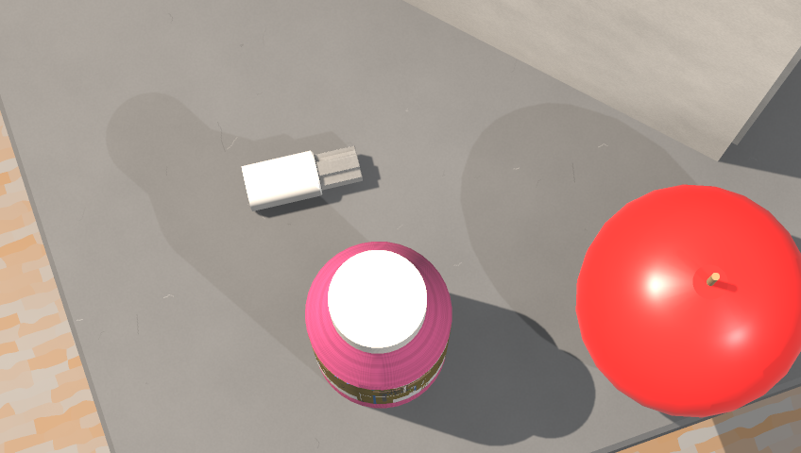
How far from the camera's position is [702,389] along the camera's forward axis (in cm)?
58.5

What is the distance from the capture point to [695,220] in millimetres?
586

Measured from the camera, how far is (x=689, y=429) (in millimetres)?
1528

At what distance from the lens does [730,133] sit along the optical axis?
0.62m

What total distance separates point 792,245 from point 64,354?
103.4 cm

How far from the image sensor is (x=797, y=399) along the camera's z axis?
153.3 cm

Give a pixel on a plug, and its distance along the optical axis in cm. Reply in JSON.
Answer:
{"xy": [299, 176], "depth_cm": 64.3}

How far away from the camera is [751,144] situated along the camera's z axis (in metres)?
0.66

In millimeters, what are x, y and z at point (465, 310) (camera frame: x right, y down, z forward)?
(23, 30, 647)

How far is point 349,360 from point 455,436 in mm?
84

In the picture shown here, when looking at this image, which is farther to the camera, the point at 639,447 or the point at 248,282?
the point at 639,447

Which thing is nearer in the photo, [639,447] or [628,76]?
[628,76]

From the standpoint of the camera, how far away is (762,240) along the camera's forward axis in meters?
0.59

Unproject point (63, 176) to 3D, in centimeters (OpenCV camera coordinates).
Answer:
(-12.1, -1.8, 65.7)

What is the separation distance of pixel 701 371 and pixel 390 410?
0.12 metres

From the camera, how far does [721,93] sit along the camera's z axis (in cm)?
59.1

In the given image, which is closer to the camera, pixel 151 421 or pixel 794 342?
pixel 794 342
